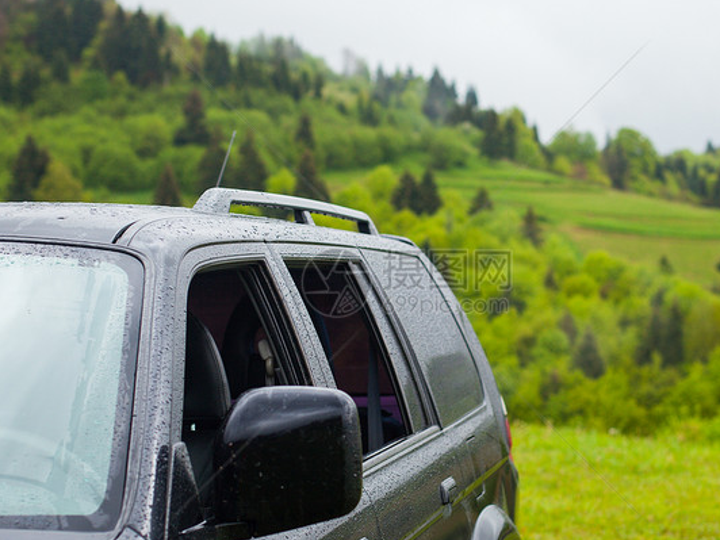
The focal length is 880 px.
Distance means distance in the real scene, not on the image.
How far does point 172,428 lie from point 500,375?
58.7m

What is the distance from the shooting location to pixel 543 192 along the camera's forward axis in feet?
247

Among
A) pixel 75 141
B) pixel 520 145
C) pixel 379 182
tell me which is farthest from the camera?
pixel 75 141

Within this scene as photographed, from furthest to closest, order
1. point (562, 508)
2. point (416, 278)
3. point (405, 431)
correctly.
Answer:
1. point (562, 508)
2. point (416, 278)
3. point (405, 431)

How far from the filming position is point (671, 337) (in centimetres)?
7747

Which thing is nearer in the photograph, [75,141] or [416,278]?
[416,278]

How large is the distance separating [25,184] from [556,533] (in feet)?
223

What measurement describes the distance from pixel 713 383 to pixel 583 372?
1059 cm

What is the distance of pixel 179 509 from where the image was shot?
1.38 meters

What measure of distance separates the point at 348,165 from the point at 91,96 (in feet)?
78.8

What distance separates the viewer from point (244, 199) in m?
2.40

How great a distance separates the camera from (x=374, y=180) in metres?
49.7

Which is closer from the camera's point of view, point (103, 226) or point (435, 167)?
point (103, 226)

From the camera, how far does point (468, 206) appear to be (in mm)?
50549

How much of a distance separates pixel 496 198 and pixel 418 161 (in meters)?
7.43

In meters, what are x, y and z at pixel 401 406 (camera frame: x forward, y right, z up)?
(2.46, 0.12, -0.38)

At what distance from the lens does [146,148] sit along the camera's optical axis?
66.4 m

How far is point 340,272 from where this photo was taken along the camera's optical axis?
8.14 feet

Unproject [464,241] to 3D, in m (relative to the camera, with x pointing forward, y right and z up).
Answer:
(45.61, 5.44, 1.47)

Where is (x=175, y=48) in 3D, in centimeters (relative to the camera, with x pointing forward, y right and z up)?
(7161, -1466, 1766)

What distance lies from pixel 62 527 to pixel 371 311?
1303 mm

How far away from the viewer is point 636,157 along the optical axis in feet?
254
